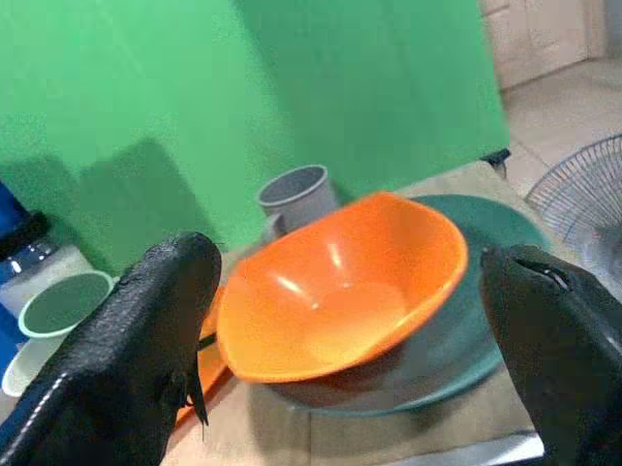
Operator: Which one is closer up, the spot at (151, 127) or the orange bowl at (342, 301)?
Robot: the orange bowl at (342, 301)
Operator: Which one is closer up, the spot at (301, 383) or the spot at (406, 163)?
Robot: the spot at (301, 383)
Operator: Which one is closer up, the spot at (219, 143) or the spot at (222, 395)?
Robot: the spot at (222, 395)
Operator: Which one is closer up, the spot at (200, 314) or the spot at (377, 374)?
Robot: the spot at (200, 314)
